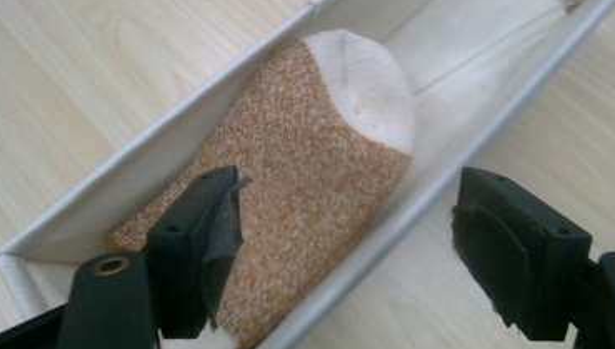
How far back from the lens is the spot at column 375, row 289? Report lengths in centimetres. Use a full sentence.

The range from the camera to the spot at column 375, row 289 is 23.9 cm.

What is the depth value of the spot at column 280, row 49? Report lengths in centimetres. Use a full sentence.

In this image, the depth of the spot at column 280, row 49 is roughly 18.2 cm.

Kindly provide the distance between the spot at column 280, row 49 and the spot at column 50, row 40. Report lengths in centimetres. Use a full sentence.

The distance separating the spot at column 280, row 49 and the spot at column 50, row 40 is roughly 22.9 cm.

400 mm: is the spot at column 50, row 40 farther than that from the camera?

No.

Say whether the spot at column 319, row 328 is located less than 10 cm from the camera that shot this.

No.

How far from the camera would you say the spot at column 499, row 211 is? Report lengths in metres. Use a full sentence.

The camera is separated from the spot at column 499, row 211 by 0.081 m.

